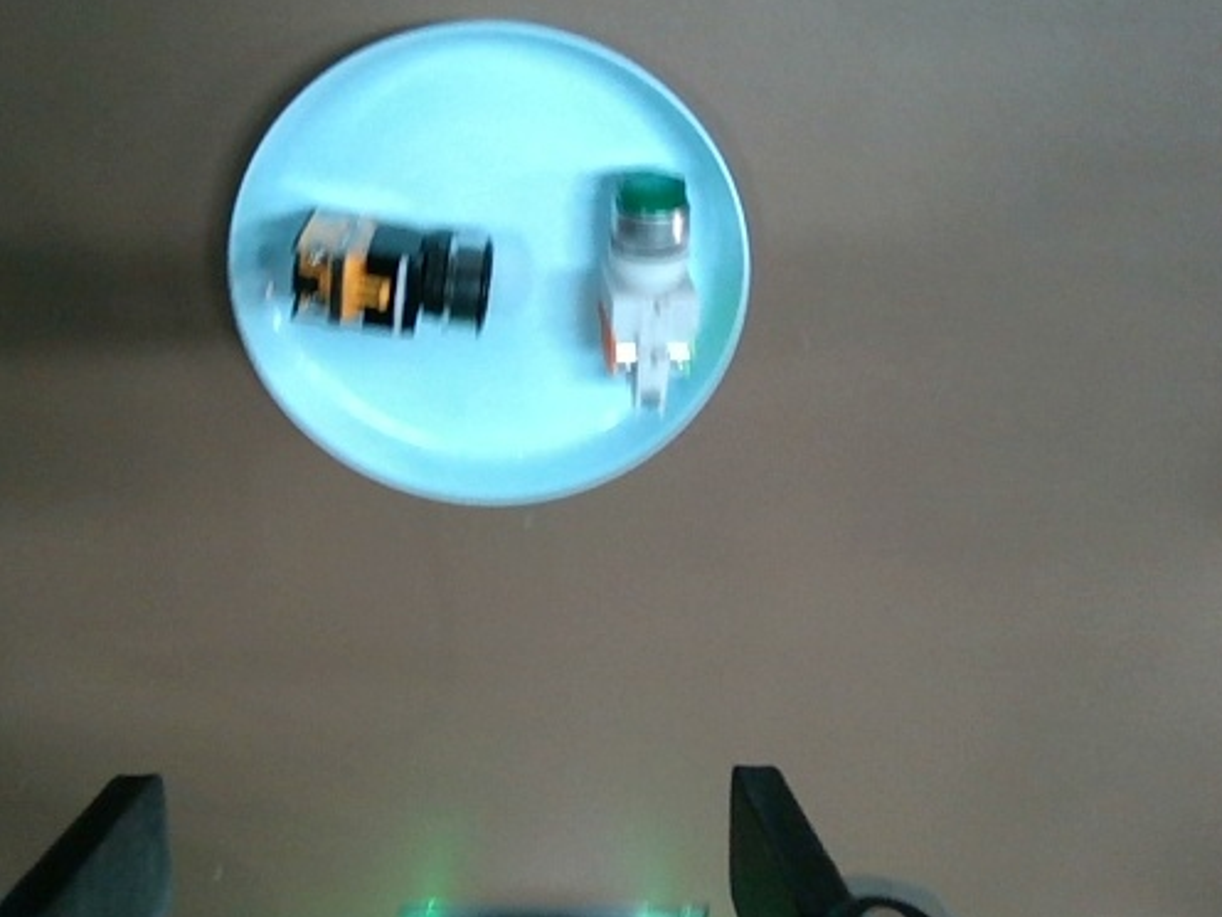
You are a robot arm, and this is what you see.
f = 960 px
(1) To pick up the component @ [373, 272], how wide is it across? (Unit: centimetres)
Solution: About 3.7 cm.
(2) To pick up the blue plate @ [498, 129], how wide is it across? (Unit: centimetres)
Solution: About 18.6 cm.
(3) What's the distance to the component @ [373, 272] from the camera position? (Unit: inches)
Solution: About 12.7 in from the camera.
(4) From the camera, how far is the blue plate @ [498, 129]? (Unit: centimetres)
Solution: The blue plate @ [498, 129] sits about 32.7 cm away.
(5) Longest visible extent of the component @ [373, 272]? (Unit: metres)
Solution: Best guess, 0.066 m.
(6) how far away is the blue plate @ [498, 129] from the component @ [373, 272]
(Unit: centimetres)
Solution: Best guess: 6.6 cm.
